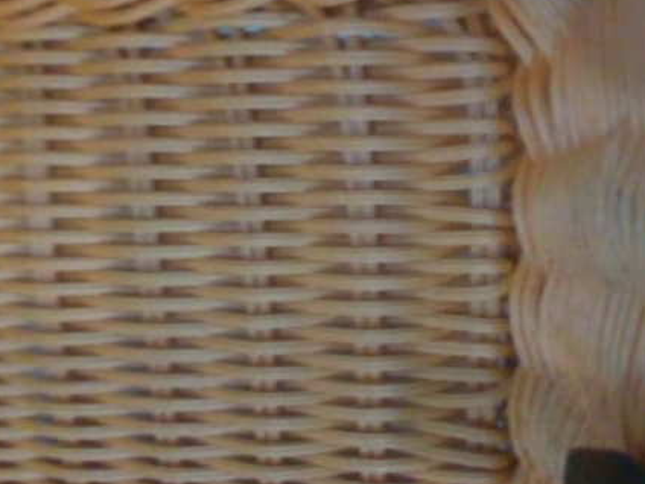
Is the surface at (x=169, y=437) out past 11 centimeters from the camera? yep
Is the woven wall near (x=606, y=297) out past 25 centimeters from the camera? nope
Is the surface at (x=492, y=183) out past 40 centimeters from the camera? nope
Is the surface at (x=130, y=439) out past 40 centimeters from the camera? nope
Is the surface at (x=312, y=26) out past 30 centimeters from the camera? nope
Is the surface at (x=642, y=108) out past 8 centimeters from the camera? yep
